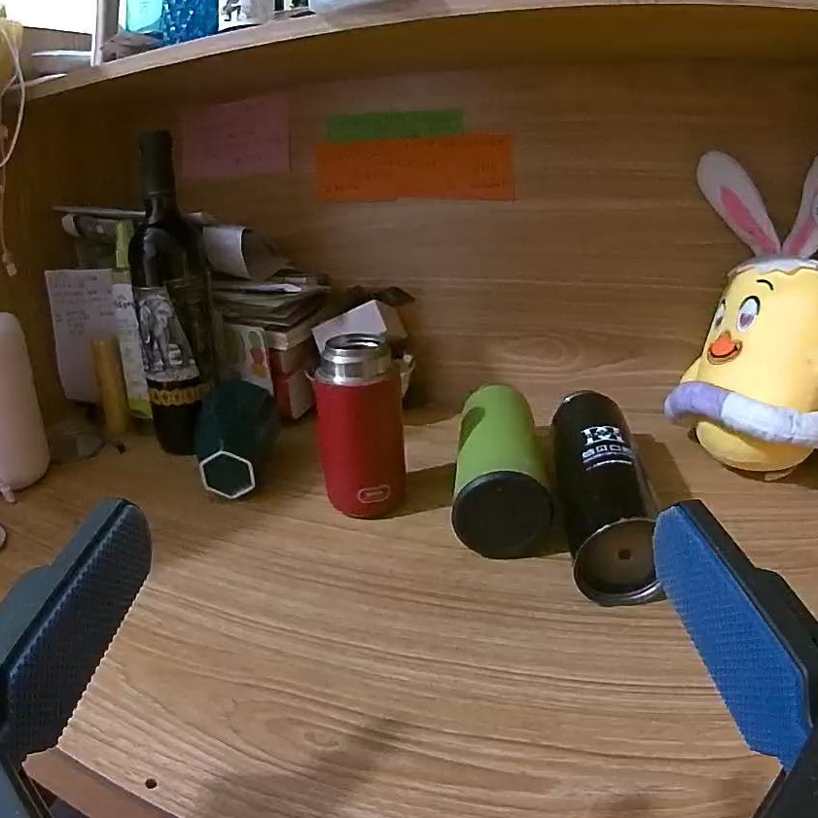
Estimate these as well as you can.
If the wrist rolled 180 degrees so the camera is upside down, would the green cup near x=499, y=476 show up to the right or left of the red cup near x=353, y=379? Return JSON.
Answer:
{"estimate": "left"}
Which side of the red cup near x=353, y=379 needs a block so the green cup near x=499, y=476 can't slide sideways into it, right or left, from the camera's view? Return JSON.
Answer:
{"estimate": "right"}
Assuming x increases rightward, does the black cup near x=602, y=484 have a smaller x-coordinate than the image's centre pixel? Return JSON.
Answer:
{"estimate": "no"}
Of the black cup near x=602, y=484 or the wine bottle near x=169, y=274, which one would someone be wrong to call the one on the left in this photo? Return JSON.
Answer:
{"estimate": "the black cup"}
